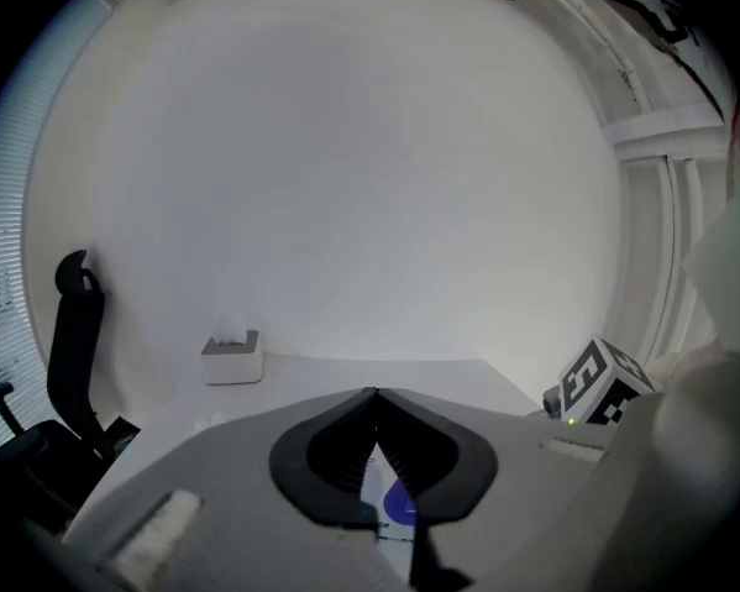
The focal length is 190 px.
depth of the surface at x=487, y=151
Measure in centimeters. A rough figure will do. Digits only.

38

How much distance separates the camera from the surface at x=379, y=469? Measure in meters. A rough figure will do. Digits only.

0.18

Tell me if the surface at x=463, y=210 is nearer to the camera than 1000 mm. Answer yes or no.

Yes.

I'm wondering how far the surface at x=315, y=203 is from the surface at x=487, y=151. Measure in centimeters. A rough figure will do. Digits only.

48

